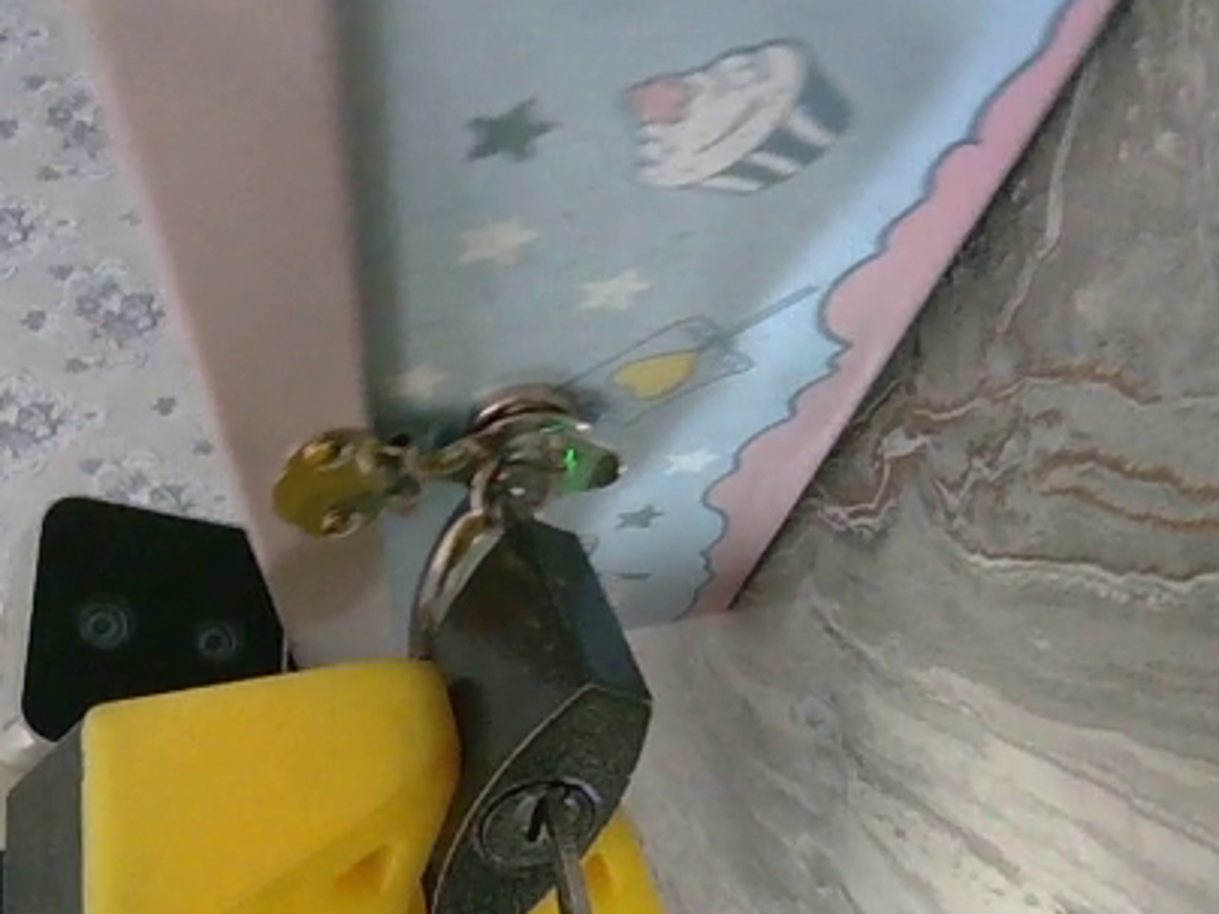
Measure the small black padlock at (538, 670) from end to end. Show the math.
Actual size: about 3.8 cm
Opposite edges: (535, 907), (540, 524)
Size in pixels = sqrt((540 - 535)^2 + (907 - 524)^2) = 383 px
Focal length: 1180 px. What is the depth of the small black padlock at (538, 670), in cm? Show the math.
Depth = focal length * actual size / size in pixels = 1180 * 3.8 / 383 = 11.7 cm
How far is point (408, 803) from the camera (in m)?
0.107
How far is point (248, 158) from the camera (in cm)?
8.0
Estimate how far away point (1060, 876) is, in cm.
12.5
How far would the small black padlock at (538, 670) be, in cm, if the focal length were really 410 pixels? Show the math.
Depth = focal length * actual size / size in pixels = 410 * 3.8 / 383 = 4.1 cm
